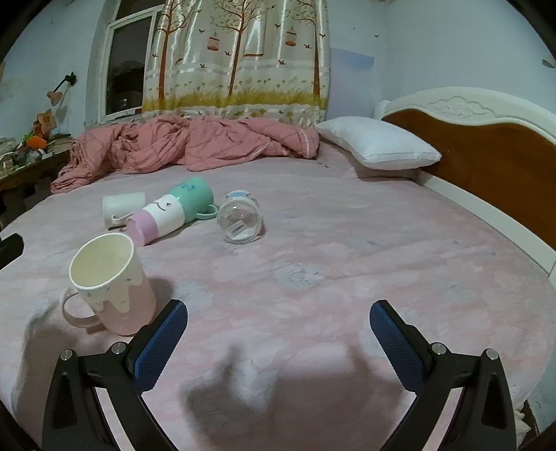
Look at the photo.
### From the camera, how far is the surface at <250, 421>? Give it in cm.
Looks like 11.9cm.

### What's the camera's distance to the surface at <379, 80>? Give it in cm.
123.1cm or so.

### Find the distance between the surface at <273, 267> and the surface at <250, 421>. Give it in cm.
Best guess: 22.2cm.

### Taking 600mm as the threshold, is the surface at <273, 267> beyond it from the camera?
No.

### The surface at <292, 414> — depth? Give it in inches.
The surface at <292, 414> sits about 4.9in away.

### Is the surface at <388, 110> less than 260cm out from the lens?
Yes.

